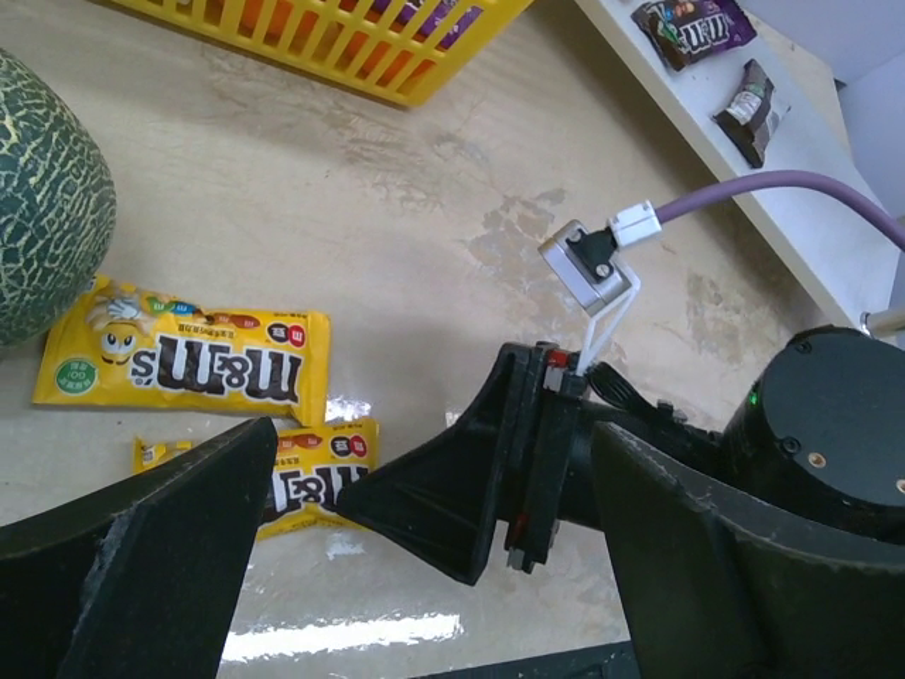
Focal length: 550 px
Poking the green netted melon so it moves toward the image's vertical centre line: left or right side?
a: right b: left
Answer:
b
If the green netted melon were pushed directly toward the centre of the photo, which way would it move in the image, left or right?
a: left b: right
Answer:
b
